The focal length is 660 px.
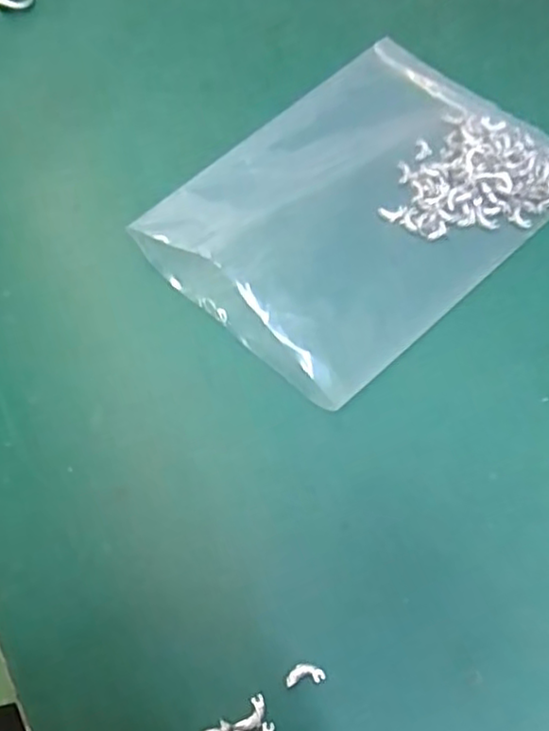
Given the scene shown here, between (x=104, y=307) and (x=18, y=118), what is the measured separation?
0.453 feet

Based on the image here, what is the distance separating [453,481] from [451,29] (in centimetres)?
27.0

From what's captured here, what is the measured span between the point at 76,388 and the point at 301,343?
0.352 ft

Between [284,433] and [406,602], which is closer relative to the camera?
[406,602]

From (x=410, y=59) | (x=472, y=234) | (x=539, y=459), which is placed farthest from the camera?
(x=410, y=59)

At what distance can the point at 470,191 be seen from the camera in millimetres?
338

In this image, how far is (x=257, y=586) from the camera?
0.257 metres

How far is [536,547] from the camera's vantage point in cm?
26.2

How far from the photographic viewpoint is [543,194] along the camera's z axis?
0.336m

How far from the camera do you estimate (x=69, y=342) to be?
12.44 inches

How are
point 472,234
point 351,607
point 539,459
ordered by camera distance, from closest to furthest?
point 351,607 < point 539,459 < point 472,234

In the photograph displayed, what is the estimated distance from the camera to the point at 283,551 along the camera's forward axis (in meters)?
0.263

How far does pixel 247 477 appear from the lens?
27.9 centimetres

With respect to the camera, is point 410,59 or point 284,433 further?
point 410,59

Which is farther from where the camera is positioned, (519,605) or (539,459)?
(539,459)

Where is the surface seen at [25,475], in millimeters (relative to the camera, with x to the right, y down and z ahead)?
(-108, 48, 283)

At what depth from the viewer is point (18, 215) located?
350 mm

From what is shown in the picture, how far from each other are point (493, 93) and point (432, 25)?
0.200ft

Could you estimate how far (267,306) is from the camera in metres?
0.279

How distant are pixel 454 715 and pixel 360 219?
0.223m

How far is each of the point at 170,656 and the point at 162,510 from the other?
0.195ft

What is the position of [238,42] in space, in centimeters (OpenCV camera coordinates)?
(-2.1, -18.8, 40.4)

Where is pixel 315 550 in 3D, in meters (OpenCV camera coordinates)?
(0.016, 0.075, 0.262)
